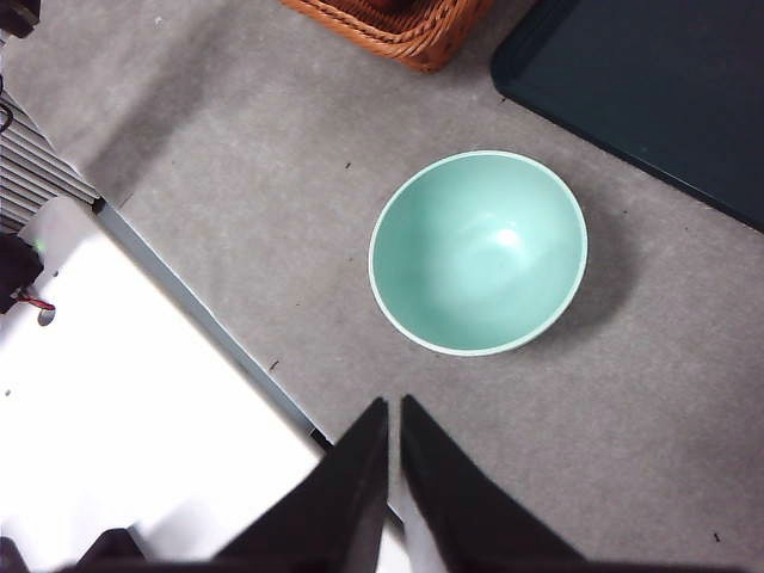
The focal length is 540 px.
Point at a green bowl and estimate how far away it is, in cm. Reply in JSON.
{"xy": [478, 251], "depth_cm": 34.5}
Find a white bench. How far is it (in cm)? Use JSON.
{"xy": [119, 394], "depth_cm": 40.6}
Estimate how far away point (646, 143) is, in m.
0.331
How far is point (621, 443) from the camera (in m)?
0.289
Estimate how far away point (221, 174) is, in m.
0.445
